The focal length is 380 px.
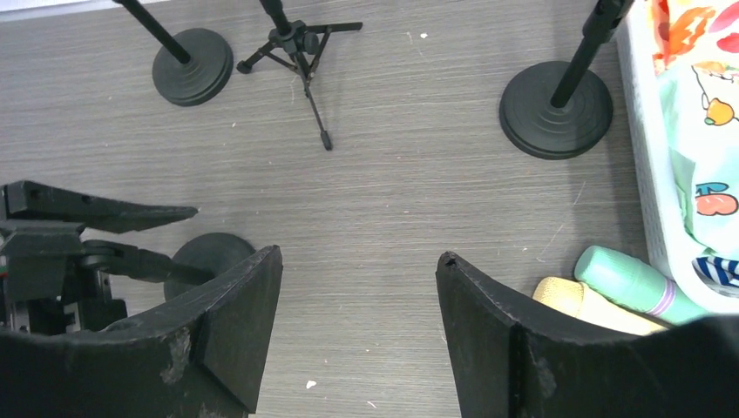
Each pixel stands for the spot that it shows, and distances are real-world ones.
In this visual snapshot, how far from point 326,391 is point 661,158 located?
0.357 meters

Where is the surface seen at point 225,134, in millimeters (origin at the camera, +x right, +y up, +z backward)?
(-176, 100, -474)

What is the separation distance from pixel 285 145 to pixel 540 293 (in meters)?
0.320

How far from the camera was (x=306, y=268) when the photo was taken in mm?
414

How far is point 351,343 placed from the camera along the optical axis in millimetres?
386

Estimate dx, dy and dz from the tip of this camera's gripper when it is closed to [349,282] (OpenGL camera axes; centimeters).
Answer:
(-1.3, -5.5, -25.2)

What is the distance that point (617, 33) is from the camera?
0.412 meters

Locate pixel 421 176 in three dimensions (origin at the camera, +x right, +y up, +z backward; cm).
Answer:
(6.2, 4.1, -41.7)

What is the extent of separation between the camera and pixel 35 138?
0.528m

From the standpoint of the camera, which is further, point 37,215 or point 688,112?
point 688,112

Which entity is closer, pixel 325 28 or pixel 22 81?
pixel 325 28

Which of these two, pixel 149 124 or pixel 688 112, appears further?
pixel 149 124

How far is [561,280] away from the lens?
13.14 inches

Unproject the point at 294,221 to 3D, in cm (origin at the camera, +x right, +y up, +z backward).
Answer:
(-8.0, -0.9, -43.0)

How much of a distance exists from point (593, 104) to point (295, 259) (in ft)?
1.158

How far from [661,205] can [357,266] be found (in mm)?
268

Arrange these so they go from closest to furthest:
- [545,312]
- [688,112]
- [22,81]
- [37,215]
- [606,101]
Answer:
[545,312] < [37,215] < [688,112] < [606,101] < [22,81]

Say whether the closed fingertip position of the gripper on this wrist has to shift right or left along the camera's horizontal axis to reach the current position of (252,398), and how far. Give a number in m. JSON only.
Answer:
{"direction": "left", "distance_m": 0.031}

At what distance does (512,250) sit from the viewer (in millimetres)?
381

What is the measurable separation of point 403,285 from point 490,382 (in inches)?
12.03

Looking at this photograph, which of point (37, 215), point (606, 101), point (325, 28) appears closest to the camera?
point (37, 215)

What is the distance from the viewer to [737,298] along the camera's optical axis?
26.4cm

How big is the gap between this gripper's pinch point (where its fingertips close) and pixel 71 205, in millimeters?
240

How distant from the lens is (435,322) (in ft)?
1.237

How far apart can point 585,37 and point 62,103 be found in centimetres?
65.5

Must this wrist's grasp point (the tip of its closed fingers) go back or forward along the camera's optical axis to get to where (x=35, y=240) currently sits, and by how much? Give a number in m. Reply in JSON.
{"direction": "forward", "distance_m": 0.084}

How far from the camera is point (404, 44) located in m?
0.462
